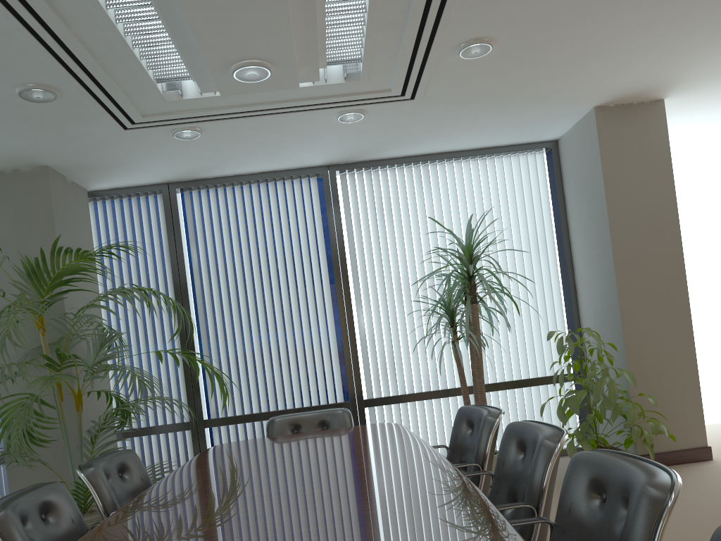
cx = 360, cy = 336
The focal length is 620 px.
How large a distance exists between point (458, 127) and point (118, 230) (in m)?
3.31

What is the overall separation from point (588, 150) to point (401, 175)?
1.72 m

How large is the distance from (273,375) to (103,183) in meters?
2.34

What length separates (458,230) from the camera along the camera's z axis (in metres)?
6.07

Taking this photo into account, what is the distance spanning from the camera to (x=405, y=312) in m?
6.09

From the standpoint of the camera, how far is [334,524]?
205 cm

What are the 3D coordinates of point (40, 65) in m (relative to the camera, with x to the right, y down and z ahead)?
(-1.74, -1.47, 3.38)

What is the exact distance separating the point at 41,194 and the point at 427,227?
11.1ft

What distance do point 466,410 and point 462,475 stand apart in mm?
1355

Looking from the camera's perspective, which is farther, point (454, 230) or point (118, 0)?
point (454, 230)

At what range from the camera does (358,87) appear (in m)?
4.20

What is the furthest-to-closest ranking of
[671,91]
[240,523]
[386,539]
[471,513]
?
[671,91], [240,523], [471,513], [386,539]

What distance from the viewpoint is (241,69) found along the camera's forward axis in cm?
325

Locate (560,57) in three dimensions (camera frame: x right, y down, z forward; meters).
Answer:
(1.32, -1.85, 4.11)

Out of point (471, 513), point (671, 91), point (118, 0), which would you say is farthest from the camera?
point (671, 91)

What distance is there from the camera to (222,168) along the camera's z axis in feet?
18.4

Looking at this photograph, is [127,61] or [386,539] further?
[127,61]

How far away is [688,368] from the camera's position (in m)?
5.18

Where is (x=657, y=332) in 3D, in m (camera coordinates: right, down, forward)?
(2.47, -0.03, 5.17)

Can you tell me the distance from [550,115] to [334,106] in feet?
6.58

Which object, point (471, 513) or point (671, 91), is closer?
point (471, 513)

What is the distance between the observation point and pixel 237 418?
588 centimetres

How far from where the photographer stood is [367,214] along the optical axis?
6021 millimetres
